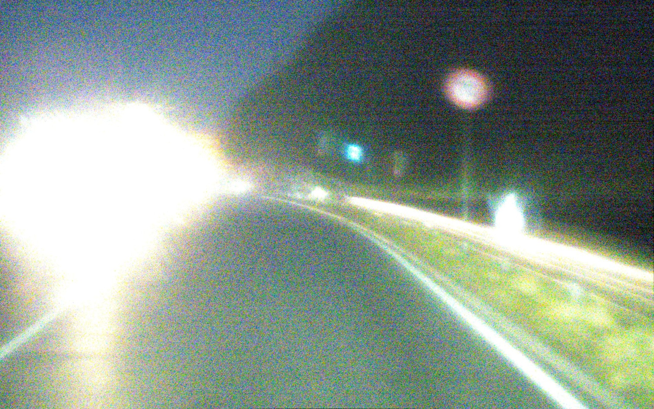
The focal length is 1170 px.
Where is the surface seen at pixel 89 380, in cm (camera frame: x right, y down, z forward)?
(-181, 137, 896)

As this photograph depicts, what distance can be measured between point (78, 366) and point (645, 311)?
460 cm

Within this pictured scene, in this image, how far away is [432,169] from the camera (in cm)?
1923

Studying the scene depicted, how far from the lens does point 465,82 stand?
19062 mm

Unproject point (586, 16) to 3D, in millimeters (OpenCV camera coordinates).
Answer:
(4191, -2936, 18727)

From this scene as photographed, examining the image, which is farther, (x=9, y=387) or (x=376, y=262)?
(x=376, y=262)

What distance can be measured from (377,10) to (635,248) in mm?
5606

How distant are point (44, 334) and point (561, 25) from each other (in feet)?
34.8

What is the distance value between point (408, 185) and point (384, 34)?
8.16 feet

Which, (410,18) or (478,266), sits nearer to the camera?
(478,266)

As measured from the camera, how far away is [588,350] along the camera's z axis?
30.6ft

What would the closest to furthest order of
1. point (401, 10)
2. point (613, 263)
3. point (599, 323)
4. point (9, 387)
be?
point (9, 387) < point (599, 323) < point (613, 263) < point (401, 10)

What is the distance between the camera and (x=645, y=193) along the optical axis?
74.1 feet

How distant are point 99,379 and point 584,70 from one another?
1290 cm

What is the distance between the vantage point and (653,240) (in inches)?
730

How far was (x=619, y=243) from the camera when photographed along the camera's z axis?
18356mm

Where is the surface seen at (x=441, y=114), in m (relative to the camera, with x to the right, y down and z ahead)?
(1.91, -1.40, 19.17)

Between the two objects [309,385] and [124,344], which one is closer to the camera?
[309,385]

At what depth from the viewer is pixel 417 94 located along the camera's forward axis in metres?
19.2

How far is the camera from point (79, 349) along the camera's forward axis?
10.3 meters

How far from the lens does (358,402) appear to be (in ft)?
26.4

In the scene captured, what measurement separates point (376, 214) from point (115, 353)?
9.45 metres

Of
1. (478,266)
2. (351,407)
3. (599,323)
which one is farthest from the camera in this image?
(478,266)
